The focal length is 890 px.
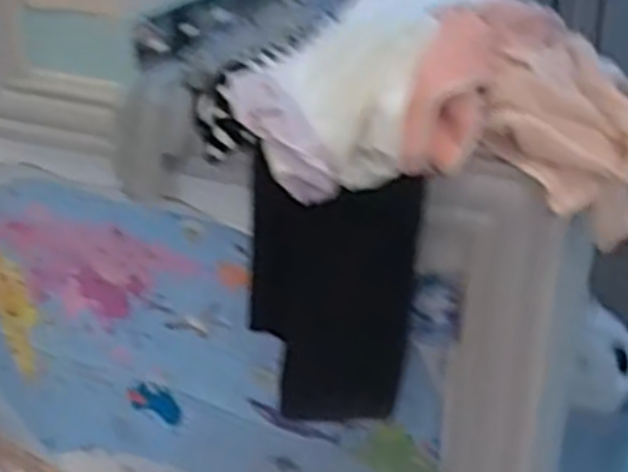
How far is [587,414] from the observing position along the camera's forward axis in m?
2.29

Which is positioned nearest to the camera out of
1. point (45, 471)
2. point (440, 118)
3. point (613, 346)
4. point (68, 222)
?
point (440, 118)

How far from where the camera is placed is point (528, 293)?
957 mm

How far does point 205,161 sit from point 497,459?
481 millimetres

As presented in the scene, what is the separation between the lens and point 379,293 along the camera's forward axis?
1000 mm

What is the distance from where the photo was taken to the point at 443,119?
0.84m

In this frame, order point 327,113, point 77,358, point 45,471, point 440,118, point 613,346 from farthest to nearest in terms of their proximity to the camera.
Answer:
point 613,346, point 45,471, point 77,358, point 327,113, point 440,118

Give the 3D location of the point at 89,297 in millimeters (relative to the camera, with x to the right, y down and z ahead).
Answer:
(-311, 85, 1242)

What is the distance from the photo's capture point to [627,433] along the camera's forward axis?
7.529ft

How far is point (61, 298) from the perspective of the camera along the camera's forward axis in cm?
127.8

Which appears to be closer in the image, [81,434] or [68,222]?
[68,222]

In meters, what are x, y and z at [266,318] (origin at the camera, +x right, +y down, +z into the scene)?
(-0.055, 0.097, 1.047)

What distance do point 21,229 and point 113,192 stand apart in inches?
8.94

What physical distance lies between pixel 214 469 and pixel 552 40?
30.48 inches

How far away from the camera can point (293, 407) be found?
42.13 inches

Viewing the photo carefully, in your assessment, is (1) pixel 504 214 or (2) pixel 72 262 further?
(2) pixel 72 262

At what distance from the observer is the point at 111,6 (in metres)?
1.08

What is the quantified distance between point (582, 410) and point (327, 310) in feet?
4.81

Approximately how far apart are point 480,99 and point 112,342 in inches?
26.30

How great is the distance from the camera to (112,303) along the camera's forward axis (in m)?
1.24

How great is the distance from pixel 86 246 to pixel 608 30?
4.493 ft

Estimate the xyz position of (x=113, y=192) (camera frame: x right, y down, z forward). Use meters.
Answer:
(-0.245, -0.053, 1.094)

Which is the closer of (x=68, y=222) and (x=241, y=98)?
(x=241, y=98)
